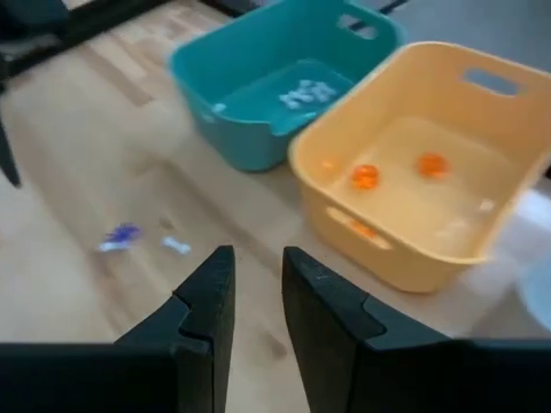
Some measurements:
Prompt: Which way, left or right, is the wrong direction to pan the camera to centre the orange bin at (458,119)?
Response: Left.

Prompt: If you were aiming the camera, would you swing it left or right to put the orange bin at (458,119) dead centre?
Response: Right.

